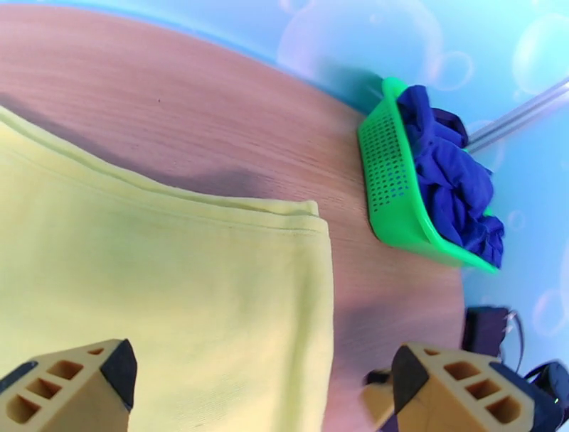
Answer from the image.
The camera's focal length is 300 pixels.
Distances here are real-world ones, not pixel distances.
The spot at column 439, row 369 and the spot at column 477, row 160 sit about 28.6 inches from each other.
Of the spot at column 439, row 369 and the spot at column 38, row 179, the one nearer the lens is the spot at column 439, row 369.
The segment joining the spot at column 178, row 244 and the spot at column 60, row 279 has a length of 4.0 inches.
The spot at column 339, row 327 has a depth from the camera of 11.1 inches.
From the camera's viewpoint, the farther of the spot at column 60, row 279 and the spot at column 178, row 244 is the spot at column 178, row 244.
